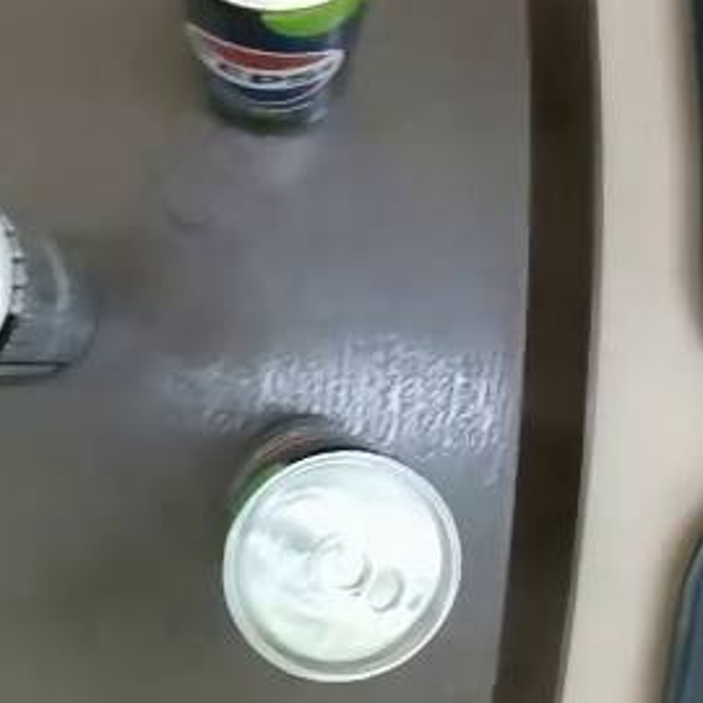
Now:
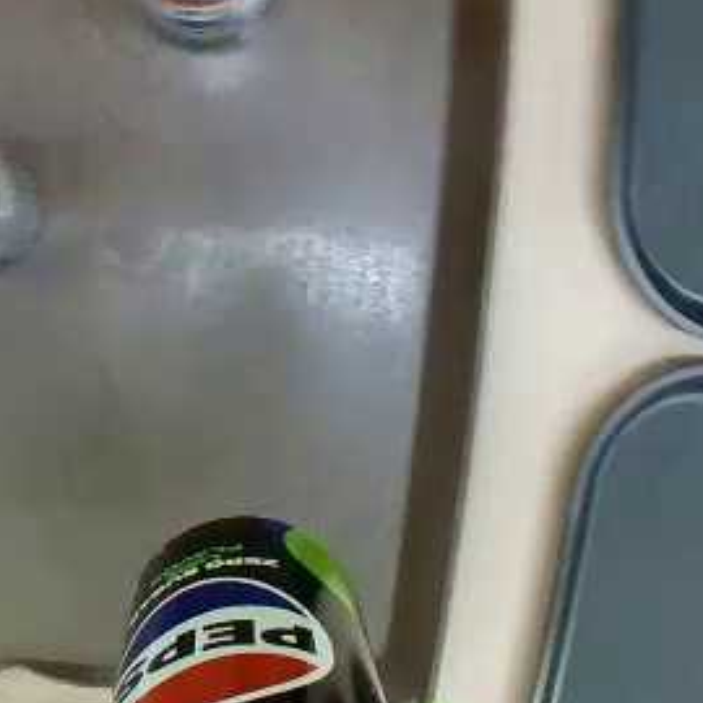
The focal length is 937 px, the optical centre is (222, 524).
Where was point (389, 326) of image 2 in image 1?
[480, 432]
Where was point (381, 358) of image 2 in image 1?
[472, 467]
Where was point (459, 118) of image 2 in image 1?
[545, 202]
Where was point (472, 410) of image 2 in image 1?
[576, 520]
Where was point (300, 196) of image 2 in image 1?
[379, 292]
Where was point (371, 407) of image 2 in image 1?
[461, 523]
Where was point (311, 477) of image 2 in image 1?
hidden
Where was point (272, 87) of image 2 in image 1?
[344, 172]
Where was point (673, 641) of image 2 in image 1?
out of view
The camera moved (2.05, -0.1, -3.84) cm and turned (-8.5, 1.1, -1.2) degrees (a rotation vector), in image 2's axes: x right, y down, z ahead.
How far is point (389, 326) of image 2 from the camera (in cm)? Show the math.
Match in image 1: (480, 432)
Lens distortion: too large to triangulate
Estimated depth ≈ 34.8 cm
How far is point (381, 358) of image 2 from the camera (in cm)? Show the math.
Match in image 1: (472, 467)
Lens distortion: small
With the camera's turn undone = (472, 467) rotated by (8.5, -1.1, 1.2) degrees = (460, 331)
Shift in x = 460 - 381 = 79 px
Pixels from centre = 460 - 222 = 238 px
Depth = (focal length × move right - pixels from centre × move ahead) / shift = (937 × 2.05 - 238 × (-3.84)) / 79 = (1920.85 - (-913.92)) / 79 = 2834.77 / 79 = 35.9 cm
